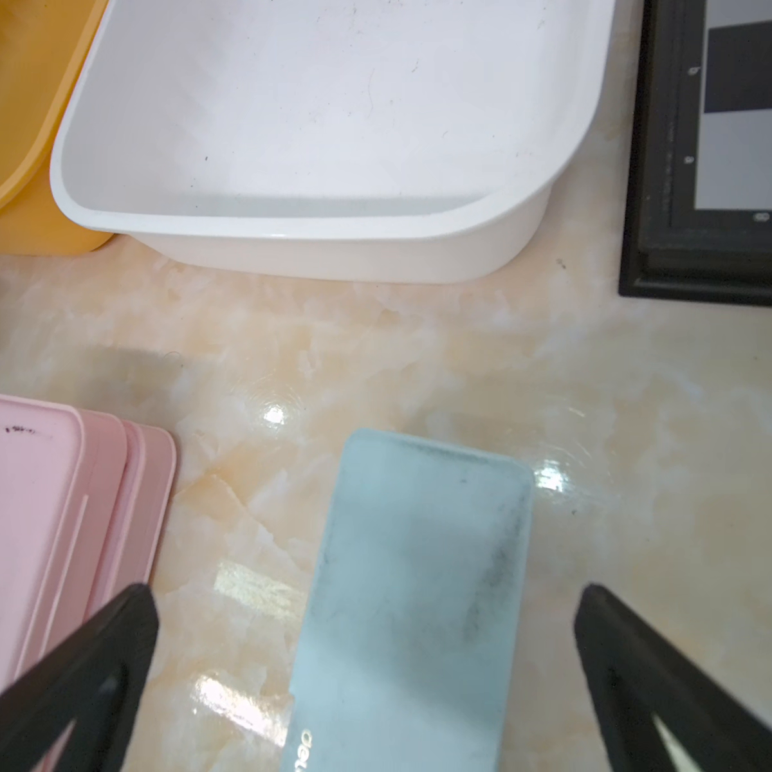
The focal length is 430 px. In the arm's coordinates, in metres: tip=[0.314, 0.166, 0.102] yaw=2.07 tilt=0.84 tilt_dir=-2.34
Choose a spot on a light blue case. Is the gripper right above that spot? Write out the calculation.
Light blue case: at (404, 657)
Spot straight below the gripper: (411, 593)
Gap right in the image ~ -0.003 m
Gap up in the image ~ -0.016 m
Image right, in the arm's axes = (cos(yaw), sin(yaw)) = (cos(2.07), sin(2.07)) = (-0.479, 0.878)
Image up, in the arm's axes = (-sin(yaw), cos(yaw)) = (-0.878, -0.479)
Move = gap right * image right + gap up * image up = -0.003 * (-0.479, 0.878) + (-0.016) * (-0.878, -0.479) = (0.015, 0.005) m
Goal = tip + move = (0.314, 0.166) + (0.015, 0.005) = (0.329, 0.171) m
Length of the move = sqrt(0.015**2 + 0.005**2) = 0.016 m
Lined up (within 0.02 m)? 0.016 < 0.02, so yes
